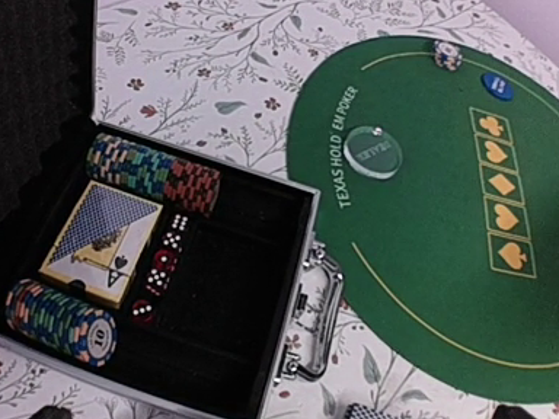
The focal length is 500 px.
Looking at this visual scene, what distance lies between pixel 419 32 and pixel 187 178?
43.2 centimetres

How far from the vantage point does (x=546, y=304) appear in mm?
437

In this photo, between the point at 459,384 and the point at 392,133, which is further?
the point at 392,133

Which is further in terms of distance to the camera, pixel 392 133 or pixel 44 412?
pixel 392 133

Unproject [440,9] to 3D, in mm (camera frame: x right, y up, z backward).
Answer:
(246, 304, -689)

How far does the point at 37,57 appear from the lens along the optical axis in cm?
27.6

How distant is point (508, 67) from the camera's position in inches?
25.35

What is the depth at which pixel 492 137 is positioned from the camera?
549mm

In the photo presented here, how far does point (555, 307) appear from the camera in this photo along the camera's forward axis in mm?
438

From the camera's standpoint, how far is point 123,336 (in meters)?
0.338

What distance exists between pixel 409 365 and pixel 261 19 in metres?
0.430

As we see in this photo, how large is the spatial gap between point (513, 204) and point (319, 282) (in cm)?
24.7

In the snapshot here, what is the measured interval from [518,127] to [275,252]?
0.380 m

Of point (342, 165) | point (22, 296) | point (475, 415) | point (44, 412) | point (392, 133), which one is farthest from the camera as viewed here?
point (392, 133)

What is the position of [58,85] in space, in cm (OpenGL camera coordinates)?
(-16.0, 8.9, -32.9)

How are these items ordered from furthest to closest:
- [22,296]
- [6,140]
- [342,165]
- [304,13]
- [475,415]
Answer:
[304,13]
[342,165]
[475,415]
[22,296]
[6,140]

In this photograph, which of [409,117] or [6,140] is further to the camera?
[409,117]

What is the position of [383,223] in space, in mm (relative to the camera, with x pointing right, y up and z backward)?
(95, -13, -449)

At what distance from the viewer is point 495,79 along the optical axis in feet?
2.015

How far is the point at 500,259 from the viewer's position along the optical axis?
0.455m

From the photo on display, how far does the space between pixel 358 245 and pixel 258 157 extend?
123mm

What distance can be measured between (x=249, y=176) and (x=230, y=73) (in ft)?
0.523

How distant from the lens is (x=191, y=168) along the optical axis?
0.385m
